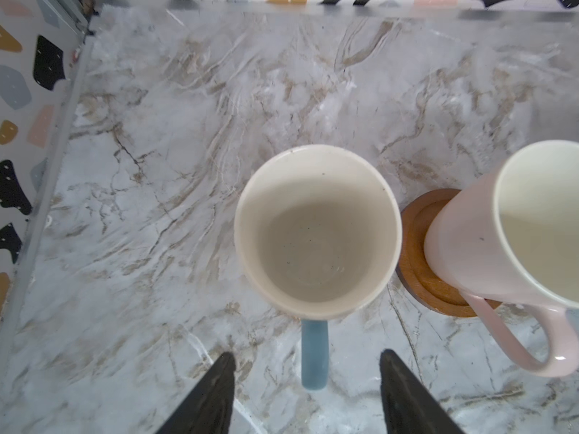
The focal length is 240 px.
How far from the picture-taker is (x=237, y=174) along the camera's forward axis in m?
0.252

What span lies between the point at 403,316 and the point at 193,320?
18.6 cm

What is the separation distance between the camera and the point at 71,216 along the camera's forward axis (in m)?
0.251

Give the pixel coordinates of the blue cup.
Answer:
(317, 232)

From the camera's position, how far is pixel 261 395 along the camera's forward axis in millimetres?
198

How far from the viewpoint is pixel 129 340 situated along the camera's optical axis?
8.56 inches

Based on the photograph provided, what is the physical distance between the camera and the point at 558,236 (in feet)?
0.472

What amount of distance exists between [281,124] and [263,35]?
0.114 meters

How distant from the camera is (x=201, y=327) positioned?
216 millimetres

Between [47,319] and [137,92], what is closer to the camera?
[47,319]

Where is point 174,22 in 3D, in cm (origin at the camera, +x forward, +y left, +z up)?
(30.9, 13.3, 21.3)

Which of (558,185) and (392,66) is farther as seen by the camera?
(392,66)

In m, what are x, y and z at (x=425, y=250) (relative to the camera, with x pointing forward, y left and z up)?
(0.202, -0.118, -0.028)

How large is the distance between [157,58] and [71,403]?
1.069ft

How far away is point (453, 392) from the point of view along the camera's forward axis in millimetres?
187

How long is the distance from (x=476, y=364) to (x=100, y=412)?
0.316 m

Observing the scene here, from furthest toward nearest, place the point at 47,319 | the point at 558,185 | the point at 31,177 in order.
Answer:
the point at 31,177
the point at 47,319
the point at 558,185

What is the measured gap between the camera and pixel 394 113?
25.9 centimetres
